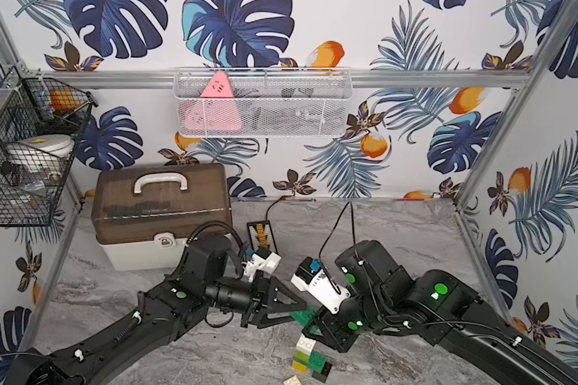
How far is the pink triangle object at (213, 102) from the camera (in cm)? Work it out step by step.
Edges: (213, 75), (213, 129)
True span ≈ 11.8 cm
Apparent span = 129 - 75 = 54 px
Focal length ≈ 400 px
Depth = focal length · true span / apparent span = 400 · 11.8 / 54 = 87.4 cm
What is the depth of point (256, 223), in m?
1.149
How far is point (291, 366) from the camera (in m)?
0.902
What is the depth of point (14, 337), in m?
0.963
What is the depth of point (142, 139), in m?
1.116
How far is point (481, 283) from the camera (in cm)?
107.3
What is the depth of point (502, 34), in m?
0.885
